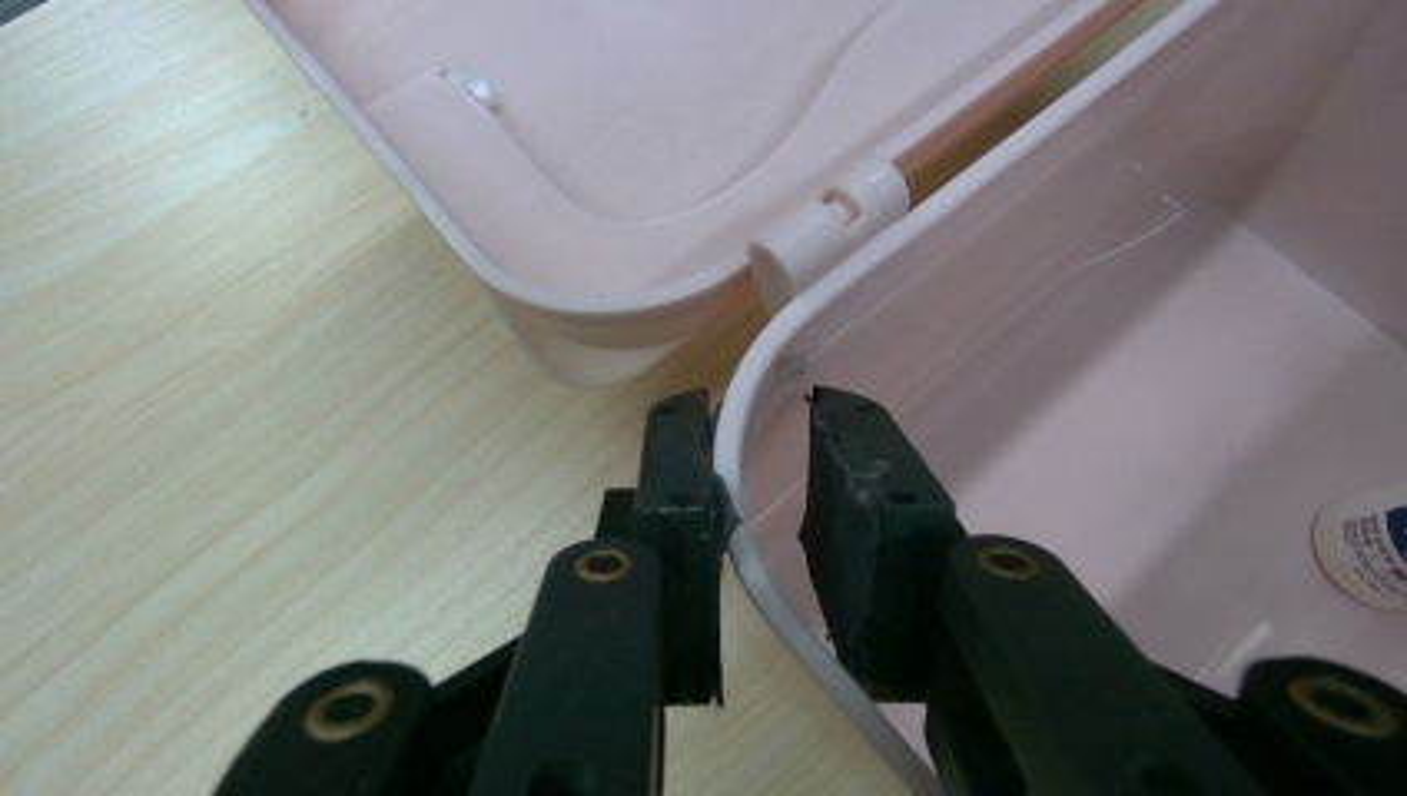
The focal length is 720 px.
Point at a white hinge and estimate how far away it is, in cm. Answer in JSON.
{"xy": [831, 227], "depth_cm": 7.0}
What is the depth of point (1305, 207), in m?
0.215
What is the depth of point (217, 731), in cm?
18.6
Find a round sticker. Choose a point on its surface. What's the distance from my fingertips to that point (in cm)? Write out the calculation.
Where the fingertips would meet: pixel (768, 439), depth: about 11.2 cm
Round sticker: pixel (1368, 545), depth: about 18.2 cm
Ahead = object depth - fingertip depth = 18.2 - 11.2 = 7.0 cm
Right of the fingertips: about 16.0 cm
Down from the fingertips: about 3.1 cm
Total distance = sqrt(ahead^2 + right^2 + down^2) = sqrt(7.0^2 + 16.0^2 + 3.1^2) = 17.7 cm
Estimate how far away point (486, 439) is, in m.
0.213
